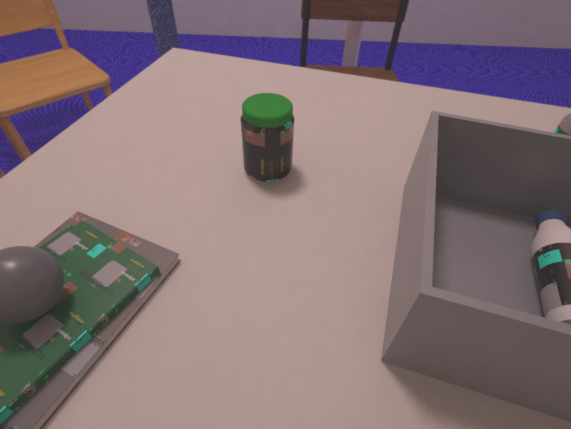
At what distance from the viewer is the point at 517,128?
1.294 feet

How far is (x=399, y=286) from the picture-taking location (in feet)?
1.09

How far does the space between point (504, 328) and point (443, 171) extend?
26.1 centimetres

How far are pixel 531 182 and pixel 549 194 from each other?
2.8 cm

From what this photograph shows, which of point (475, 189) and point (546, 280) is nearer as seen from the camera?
point (546, 280)

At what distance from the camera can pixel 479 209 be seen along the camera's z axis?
470 millimetres

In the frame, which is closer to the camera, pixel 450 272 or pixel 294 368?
pixel 294 368

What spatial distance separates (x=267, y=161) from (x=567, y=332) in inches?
13.73

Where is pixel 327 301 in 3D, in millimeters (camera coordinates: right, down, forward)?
(45, 92, 371)

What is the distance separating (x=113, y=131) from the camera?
1.885 feet

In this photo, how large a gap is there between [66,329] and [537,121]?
780 millimetres

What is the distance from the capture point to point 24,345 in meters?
0.31

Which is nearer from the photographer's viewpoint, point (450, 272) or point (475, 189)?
point (450, 272)

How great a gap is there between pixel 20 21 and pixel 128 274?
65.95 inches

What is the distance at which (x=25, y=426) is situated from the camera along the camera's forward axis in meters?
0.27

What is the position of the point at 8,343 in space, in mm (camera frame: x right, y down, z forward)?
(-242, 112, 306)

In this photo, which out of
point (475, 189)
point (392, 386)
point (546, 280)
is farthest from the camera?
point (475, 189)

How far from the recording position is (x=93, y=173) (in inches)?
19.75

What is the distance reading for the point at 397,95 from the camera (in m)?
0.69

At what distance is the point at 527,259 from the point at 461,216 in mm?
88

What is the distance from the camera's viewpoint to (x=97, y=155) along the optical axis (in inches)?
20.88

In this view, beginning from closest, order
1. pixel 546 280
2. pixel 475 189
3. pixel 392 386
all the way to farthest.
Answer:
pixel 392 386
pixel 546 280
pixel 475 189

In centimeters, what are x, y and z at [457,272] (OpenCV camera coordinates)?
(19.5, 6.6, 39.8)
